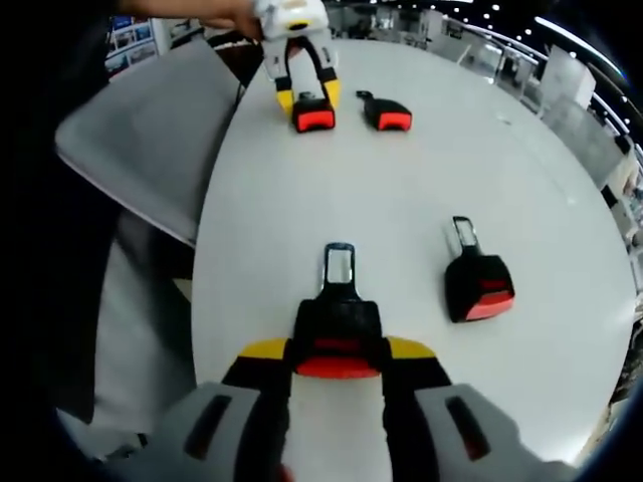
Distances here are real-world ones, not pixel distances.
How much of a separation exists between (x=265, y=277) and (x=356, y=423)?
0.118 metres

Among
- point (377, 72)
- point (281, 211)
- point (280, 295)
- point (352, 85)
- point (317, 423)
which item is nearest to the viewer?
point (317, 423)

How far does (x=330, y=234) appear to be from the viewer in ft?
0.538

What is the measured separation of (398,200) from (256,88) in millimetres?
423

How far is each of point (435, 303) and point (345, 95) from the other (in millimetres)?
355

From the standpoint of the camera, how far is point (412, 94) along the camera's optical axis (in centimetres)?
32.8

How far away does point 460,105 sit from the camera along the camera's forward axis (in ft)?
1.072

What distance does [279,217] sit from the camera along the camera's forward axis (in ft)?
0.570

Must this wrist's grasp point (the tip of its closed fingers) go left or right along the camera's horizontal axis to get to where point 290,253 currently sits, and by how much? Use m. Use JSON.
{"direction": "left", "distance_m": 0.032}

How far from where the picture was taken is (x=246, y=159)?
0.218 meters

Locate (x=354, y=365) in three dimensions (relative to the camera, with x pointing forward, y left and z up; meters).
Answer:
(0.101, -0.014, -0.064)

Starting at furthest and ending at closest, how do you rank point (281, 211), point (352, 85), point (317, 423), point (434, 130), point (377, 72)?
point (377, 72)
point (352, 85)
point (434, 130)
point (281, 211)
point (317, 423)

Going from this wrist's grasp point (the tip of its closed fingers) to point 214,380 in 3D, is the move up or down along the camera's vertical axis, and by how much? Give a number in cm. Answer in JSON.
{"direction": "down", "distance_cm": 3.0}

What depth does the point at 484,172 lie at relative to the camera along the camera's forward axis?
20.8cm

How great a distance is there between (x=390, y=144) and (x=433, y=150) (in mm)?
58

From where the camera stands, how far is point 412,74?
17.07 inches

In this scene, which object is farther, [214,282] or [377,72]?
[377,72]

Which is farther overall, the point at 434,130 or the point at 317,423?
the point at 434,130

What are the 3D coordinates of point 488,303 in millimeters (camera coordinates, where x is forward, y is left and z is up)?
(106, -104, -38)

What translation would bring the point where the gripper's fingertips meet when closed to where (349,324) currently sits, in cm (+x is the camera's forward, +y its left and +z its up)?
(-1.2, -0.8, 1.8)

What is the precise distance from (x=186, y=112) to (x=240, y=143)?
0.102 meters

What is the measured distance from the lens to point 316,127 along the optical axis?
0.234 metres

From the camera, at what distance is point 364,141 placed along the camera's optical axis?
228mm

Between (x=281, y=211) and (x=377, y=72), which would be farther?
(x=377, y=72)

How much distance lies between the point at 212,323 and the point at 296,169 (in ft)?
0.529

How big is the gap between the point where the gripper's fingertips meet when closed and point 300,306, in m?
0.032

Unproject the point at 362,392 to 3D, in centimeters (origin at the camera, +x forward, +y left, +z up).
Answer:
(10.8, -2.1, -9.0)
